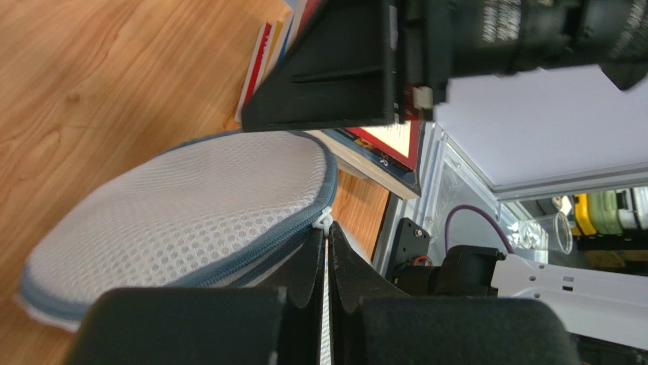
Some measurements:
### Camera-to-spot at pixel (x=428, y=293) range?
approx. 40.5 cm

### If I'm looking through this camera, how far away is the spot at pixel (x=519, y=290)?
approx. 32.7 cm

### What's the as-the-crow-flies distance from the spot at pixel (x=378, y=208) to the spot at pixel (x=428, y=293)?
approx. 13.5 cm

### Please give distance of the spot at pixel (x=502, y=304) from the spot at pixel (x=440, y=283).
approx. 37.8 cm

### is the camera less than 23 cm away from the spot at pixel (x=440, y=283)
no

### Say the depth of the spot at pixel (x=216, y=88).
approx. 35.1 cm

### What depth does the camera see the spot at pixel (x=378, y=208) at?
approx. 48.1 cm

